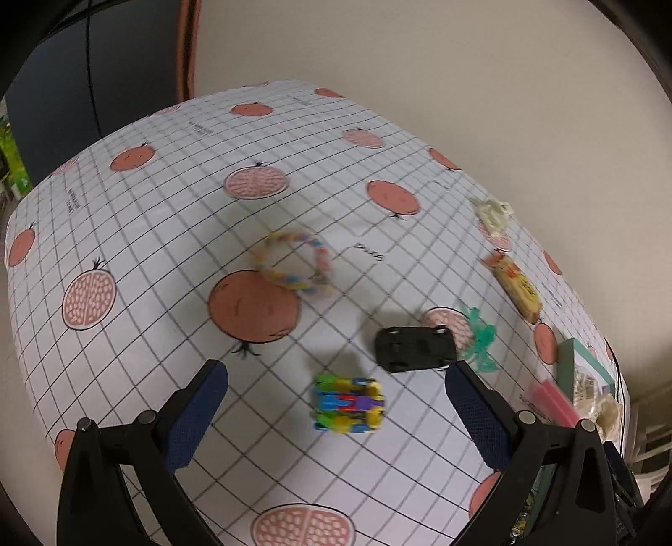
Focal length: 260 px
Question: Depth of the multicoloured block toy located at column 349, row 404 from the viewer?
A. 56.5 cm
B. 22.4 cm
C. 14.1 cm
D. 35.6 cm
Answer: C.

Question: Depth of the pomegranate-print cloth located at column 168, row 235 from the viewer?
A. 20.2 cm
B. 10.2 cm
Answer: A.

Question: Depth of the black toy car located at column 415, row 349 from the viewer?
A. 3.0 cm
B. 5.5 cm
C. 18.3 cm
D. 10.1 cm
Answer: C.

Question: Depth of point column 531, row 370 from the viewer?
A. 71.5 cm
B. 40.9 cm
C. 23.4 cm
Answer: C.

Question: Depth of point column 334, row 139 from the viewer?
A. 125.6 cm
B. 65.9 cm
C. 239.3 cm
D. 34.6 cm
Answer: D.

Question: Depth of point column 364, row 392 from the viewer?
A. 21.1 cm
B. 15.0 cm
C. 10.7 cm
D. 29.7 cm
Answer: B.

